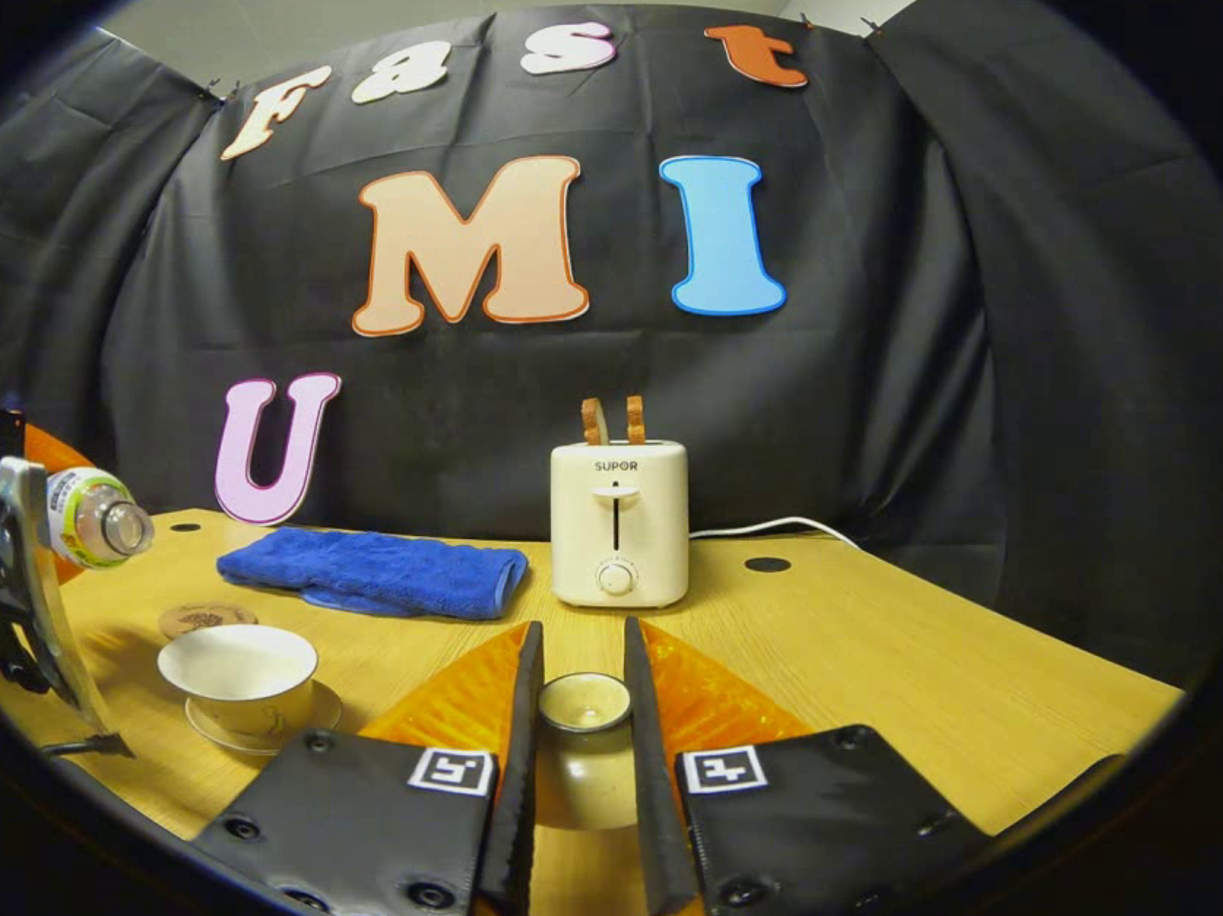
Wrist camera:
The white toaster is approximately 5.0 in in width.
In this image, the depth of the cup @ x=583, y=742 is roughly 3.7 in.
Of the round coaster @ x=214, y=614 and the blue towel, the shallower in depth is the round coaster.
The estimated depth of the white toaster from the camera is 16.3 in.
